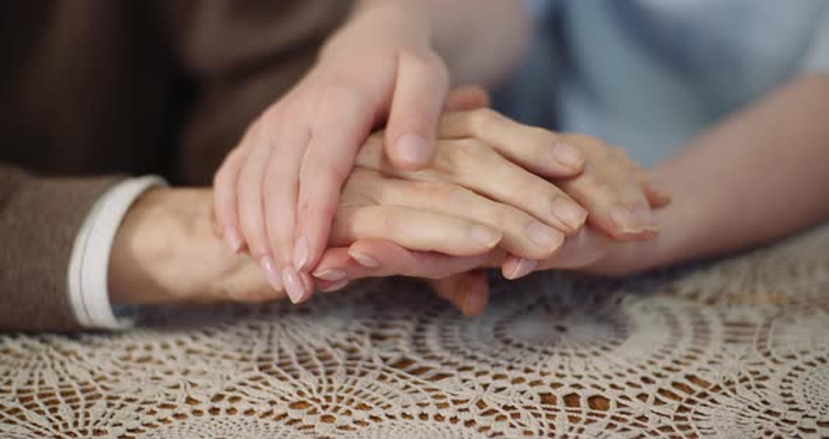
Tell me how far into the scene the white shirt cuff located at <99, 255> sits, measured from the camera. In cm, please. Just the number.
55.1
